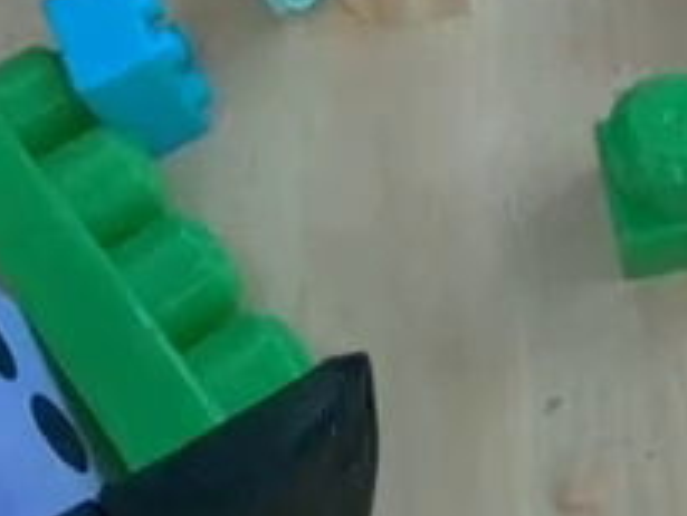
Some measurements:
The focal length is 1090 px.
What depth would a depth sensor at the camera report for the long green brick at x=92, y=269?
Approximately 0.238 metres.
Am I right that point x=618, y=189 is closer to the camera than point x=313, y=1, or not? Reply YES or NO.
YES.
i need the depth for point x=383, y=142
Approximately 0.270 metres.
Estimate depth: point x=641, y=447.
Approximately 0.219 metres.
